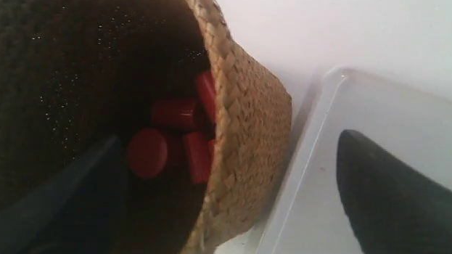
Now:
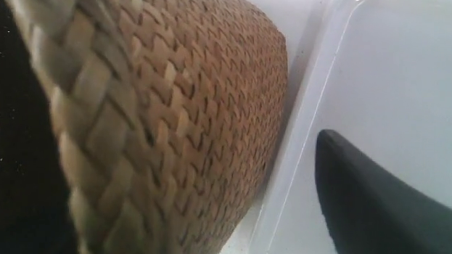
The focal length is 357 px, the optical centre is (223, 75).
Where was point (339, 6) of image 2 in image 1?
[330, 79]
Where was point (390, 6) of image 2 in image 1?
[364, 82]
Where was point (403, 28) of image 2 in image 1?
[372, 98]
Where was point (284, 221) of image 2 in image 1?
[284, 237]
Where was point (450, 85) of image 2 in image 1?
[404, 139]
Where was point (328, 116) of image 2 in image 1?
[320, 156]
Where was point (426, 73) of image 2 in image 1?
[388, 129]
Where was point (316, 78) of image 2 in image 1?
[313, 127]
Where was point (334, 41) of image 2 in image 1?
[326, 103]
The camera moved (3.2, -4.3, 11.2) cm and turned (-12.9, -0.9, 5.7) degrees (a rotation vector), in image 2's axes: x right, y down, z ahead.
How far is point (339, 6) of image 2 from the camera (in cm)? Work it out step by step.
Match in image 1: (330, 79)
Lens distortion: small
Without the rotation = (330, 79) rotated by (12.9, 0.9, -5.7) degrees = (335, -14)
Parallax in y = -14 − 6 = -20 px
Pixels from centre = -14 − 75 = -89 px
Depth = (focal length × move down − pixels from centre × move ahead) ÷ parallax = (357 × (-4.3) − (-89) × 11.2) ÷ (-20) = (-1535.1 − (-996.8)) ÷ (-20) = -538.3 ÷ (-20) = 26.9 cm
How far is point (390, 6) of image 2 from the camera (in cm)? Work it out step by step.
Match in image 1: (364, 82)
Lens distortion: small
Without the rotation = (364, 82) rotated by (12.9, 0.9, -5.7) degrees = (370, -15)
Parallax in y = -15 − 6 = -21 px
Pixels from centre = -15 − 75 = -90 px
Depth = (focal length × move down − pixels from centre × move ahead) ÷ parallax = (357 × (-4.3) − (-90) × 11.2) ÷ (-21) = (-1535.1 − (-1008)) ÷ (-21) = -527.1 ÷ (-21) = 25.1 cm
